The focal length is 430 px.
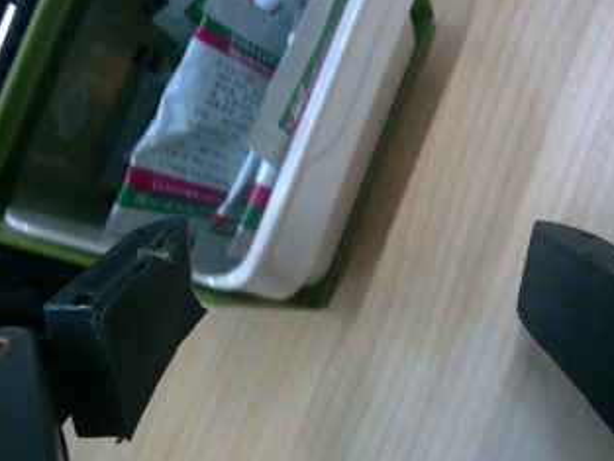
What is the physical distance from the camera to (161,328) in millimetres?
81

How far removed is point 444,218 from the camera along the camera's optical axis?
0.496 ft

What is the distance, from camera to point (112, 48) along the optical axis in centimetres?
13.4

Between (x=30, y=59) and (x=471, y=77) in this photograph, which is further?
(x=471, y=77)

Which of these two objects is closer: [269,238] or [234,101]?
[269,238]

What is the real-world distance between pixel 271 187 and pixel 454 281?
0.222 ft

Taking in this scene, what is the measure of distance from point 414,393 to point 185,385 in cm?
17.0

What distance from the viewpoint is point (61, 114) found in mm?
126

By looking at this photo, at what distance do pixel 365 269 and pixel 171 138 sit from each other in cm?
8.9

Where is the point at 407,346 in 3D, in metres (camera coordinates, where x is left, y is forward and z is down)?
(-0.035, 0.147, 0.040)

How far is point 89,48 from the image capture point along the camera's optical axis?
0.421ft

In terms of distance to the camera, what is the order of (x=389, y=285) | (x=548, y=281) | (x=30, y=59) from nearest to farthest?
1. (x=548, y=281)
2. (x=30, y=59)
3. (x=389, y=285)

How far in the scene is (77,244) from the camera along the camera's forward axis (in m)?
0.116

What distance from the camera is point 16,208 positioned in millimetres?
118

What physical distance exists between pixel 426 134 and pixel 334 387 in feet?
0.352

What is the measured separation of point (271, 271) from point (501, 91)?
10.3 cm

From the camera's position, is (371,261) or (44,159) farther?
(371,261)

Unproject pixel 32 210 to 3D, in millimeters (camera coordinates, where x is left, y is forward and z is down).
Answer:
(78, 121, -6)

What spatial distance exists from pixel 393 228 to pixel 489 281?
0.048 meters

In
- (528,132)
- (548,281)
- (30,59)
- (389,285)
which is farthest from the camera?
(389,285)

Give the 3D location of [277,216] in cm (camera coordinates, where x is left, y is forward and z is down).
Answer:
(0.8, 12.2, -0.4)

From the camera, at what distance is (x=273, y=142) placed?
12.7 cm

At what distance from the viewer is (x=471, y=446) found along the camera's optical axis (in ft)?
0.391
